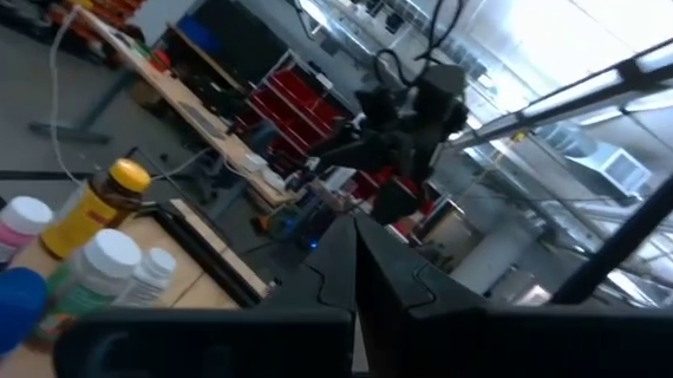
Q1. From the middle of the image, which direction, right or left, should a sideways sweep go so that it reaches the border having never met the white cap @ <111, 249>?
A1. right

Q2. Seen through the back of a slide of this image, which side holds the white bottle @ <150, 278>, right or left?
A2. right

